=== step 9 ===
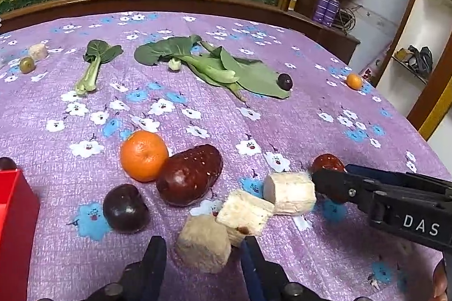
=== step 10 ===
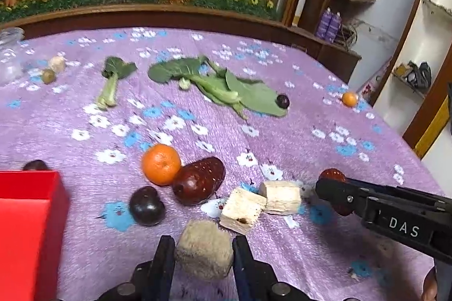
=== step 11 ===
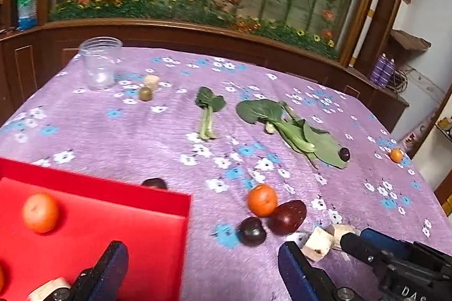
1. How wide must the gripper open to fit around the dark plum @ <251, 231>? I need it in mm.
Around 26 mm
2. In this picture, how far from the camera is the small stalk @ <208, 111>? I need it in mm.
Around 383 mm
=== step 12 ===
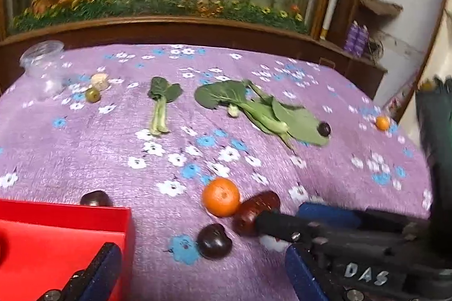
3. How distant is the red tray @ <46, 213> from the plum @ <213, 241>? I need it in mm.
Around 138 mm
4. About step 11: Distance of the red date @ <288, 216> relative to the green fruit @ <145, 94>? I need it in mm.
Around 294 mm
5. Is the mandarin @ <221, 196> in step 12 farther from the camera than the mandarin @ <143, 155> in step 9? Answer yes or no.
Yes
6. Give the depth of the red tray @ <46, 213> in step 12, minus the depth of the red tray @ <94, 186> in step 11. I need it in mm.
-48 mm
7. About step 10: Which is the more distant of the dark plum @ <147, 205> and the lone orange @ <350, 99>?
The lone orange
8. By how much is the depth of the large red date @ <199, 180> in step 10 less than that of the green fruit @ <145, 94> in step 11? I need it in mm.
199 mm
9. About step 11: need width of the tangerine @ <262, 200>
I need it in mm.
Around 32 mm
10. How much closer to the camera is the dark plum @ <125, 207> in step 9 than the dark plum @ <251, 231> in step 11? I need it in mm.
92 mm
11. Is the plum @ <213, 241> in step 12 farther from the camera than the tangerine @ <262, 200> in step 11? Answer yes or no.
No
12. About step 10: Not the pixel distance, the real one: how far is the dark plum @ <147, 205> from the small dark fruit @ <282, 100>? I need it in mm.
Around 270 mm
